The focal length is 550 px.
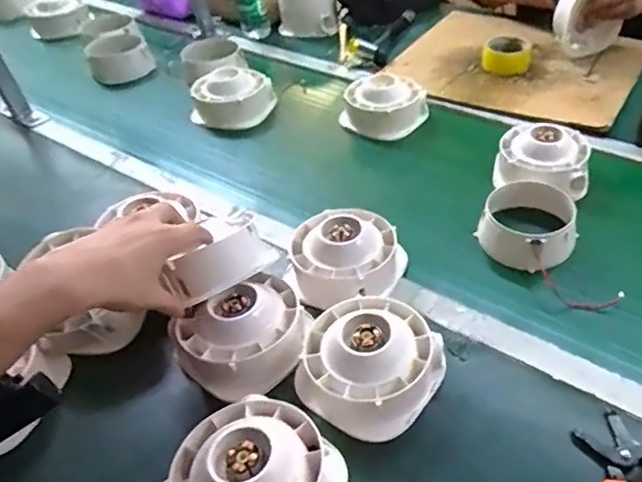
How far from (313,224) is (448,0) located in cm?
90.3

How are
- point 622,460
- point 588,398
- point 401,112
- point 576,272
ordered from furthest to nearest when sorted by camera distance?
point 401,112, point 576,272, point 588,398, point 622,460

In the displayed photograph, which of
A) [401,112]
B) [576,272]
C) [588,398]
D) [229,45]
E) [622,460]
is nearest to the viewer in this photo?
[622,460]

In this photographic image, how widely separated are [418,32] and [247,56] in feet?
1.26

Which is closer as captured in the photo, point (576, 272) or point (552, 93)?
point (576, 272)

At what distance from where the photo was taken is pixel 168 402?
57.1cm

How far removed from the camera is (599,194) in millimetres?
729

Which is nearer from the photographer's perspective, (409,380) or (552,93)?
(409,380)

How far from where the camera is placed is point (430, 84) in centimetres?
99.9

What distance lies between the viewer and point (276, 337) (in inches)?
22.37

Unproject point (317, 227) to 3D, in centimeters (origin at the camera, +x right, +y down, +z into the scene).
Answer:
(0.0, -1.5, 66.7)

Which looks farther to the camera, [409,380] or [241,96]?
[241,96]

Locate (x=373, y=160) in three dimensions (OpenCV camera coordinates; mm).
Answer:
(91, -130, 900)

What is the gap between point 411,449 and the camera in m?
0.50

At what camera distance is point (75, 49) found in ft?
4.20

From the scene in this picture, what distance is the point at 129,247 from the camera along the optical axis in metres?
0.49

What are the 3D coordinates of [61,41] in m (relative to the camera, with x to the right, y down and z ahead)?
(-0.534, -0.418, 1.274)

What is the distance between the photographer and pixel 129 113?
1092 millimetres

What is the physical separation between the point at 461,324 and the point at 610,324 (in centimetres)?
17.8

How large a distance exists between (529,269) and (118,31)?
0.95 m

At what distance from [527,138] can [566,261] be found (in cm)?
20.9

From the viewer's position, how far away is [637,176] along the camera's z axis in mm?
750

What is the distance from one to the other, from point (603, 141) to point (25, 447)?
84.4cm
